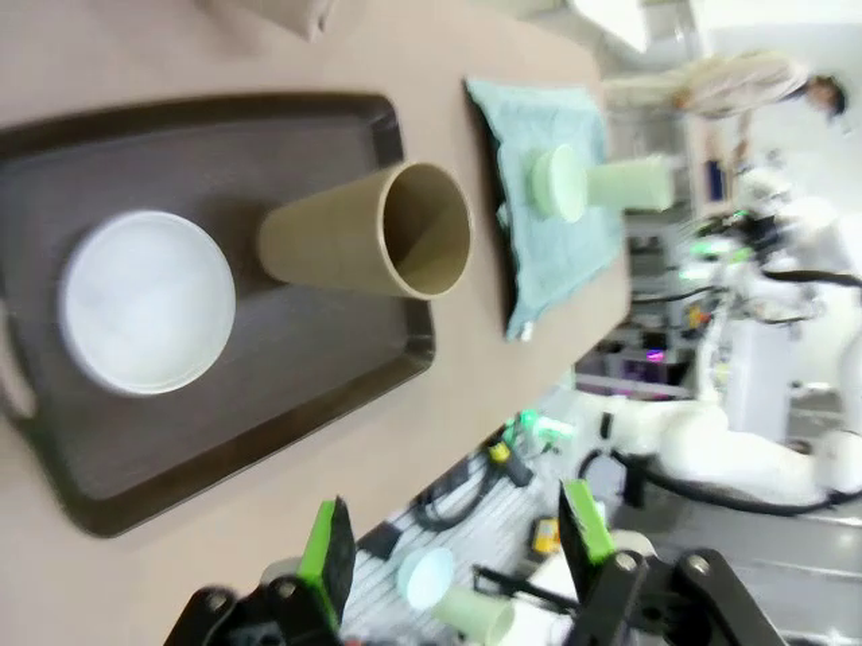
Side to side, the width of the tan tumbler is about 81 millimetres.
